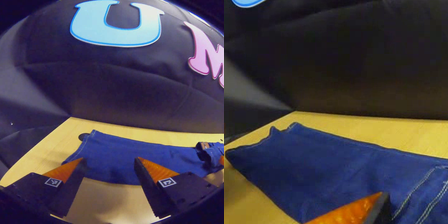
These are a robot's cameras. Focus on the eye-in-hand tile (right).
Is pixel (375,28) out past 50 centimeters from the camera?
Nope.

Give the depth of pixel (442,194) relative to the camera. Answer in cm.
17.4 centimeters.

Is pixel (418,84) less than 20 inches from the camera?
Yep.

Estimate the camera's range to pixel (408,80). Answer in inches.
14.3 inches.

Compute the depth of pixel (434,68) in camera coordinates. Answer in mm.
320 millimeters.

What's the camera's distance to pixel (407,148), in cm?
33.8 centimeters.

